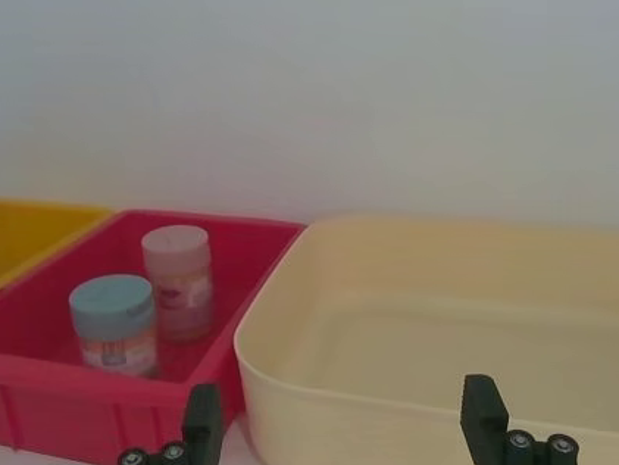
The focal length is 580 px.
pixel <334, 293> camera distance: 20.0 in
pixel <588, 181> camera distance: 18.9 in
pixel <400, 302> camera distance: 20.0 in
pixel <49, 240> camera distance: 21.4 in
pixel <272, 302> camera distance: 15.4 in
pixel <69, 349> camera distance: 17.3 in
